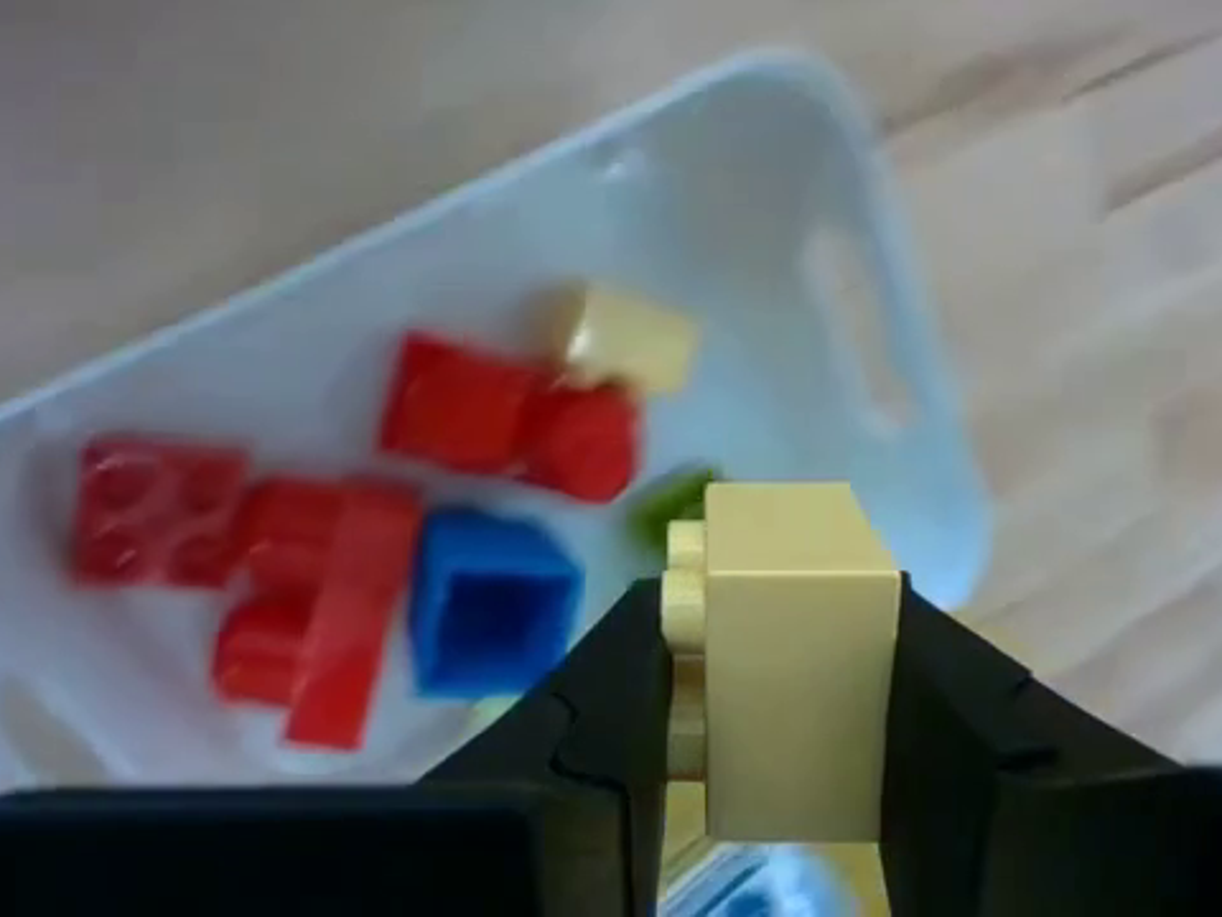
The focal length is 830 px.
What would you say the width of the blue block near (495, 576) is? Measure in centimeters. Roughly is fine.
I'd put it at 4 cm.
